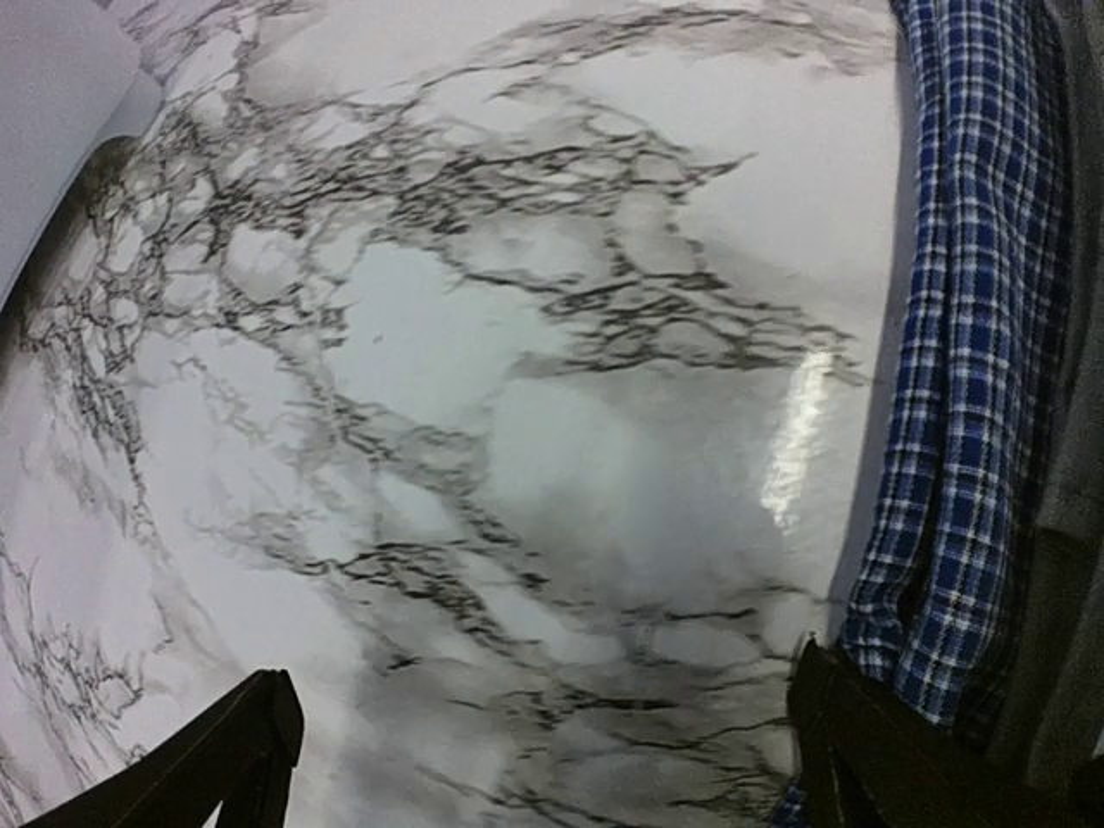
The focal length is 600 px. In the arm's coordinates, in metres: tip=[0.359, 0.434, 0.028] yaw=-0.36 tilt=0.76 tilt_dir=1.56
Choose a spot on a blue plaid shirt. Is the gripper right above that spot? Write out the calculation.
Blue plaid shirt: at (934, 613)
Where the gripper would land: (570, 690)
Error right in the image ~ 0.065 m
Error up in the image ~ 0.014 m
Image right, in the arm's axes = (cos(yaw), sin(yaw)) = (cos(-0.36), sin(-0.36)) = (0.936, -0.352)
Image up, in the arm's axes = (-sin(yaw), cos(yaw)) = (0.352, 0.936)
Move = error right * image right + error up * image up = 0.065 * (0.936, -0.352) + 0.014 * (0.352, 0.936) = (0.066, -0.010) m
Goal = tip + move = (0.359, 0.434) + (0.066, -0.010) = (0.425, 0.424) m
Length of the move = sqrt(0.066**2 + (-0.010)**2) = 0.067 m
Lined up (within 0.02 m)? 0.067 >= 0.02, so no
